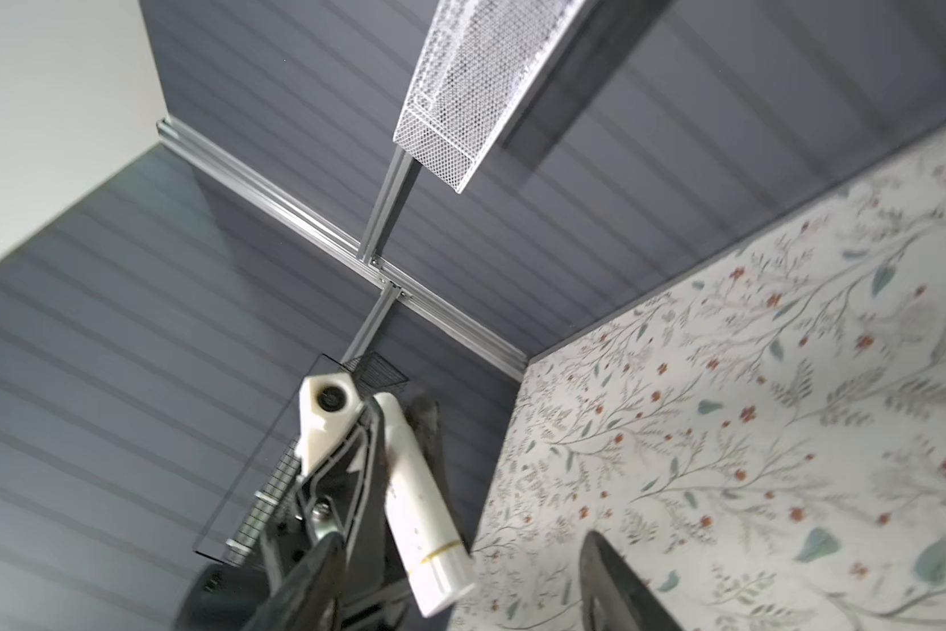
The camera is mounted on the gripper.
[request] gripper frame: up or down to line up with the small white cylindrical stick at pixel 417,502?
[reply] down
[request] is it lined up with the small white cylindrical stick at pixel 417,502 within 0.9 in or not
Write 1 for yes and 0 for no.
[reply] 0
